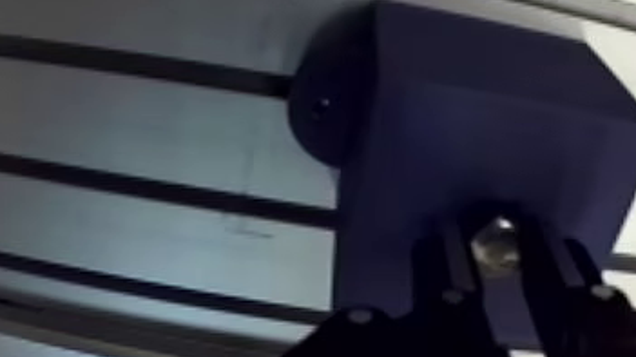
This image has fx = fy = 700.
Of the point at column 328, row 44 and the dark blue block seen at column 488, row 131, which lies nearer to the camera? dark blue block seen at column 488, row 131
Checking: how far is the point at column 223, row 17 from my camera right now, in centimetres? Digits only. 22.8
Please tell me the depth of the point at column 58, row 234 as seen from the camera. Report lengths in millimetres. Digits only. 276
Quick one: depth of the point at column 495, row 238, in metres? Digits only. 0.172
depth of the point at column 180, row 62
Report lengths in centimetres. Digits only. 24.4
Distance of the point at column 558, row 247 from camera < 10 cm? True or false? false
